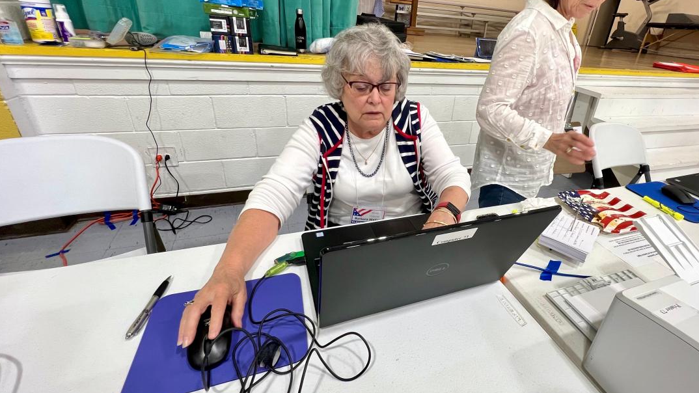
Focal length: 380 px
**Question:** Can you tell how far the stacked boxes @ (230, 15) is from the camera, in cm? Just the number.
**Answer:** 149.3

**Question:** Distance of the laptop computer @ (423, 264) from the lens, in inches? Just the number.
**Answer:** 23.1

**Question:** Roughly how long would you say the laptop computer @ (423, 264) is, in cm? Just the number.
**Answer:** 38.8

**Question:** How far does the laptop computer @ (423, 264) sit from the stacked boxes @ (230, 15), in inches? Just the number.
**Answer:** 54.0

